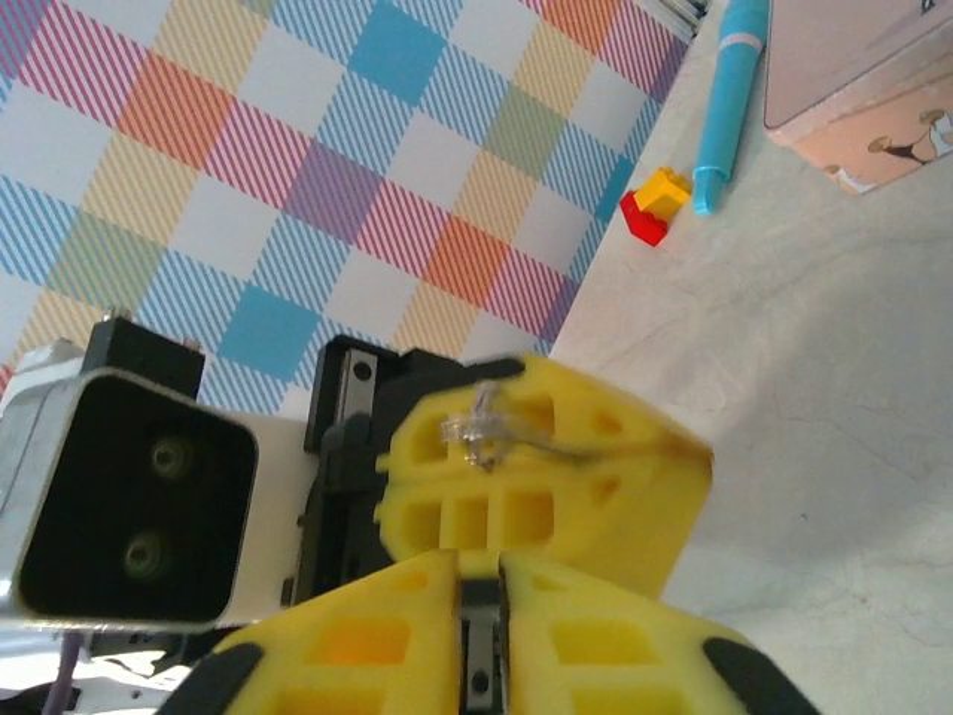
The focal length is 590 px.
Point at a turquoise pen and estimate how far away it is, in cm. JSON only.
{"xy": [742, 33], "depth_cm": 53.4}
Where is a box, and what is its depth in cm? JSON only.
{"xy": [858, 97], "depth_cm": 32.8}
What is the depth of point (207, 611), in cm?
11.4
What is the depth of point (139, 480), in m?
0.11
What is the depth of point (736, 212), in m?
0.49
